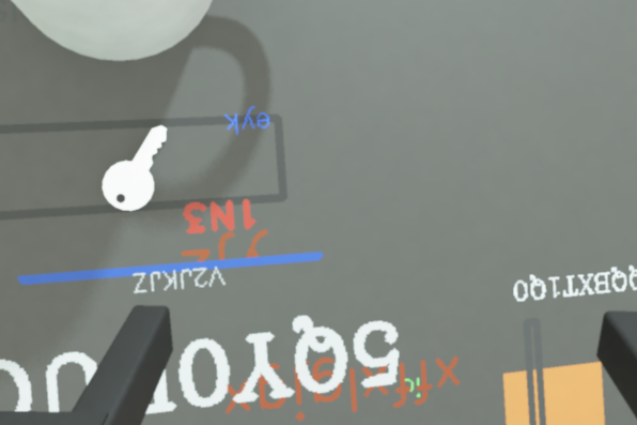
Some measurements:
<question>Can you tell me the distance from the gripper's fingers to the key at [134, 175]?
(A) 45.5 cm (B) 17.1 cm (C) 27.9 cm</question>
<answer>B</answer>
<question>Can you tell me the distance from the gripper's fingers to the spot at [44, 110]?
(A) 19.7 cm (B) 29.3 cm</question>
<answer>A</answer>
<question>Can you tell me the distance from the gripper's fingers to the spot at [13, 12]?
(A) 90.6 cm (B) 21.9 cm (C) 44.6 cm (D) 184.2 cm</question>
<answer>B</answer>
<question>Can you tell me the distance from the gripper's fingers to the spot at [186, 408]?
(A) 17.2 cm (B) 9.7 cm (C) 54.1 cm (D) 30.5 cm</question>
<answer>A</answer>
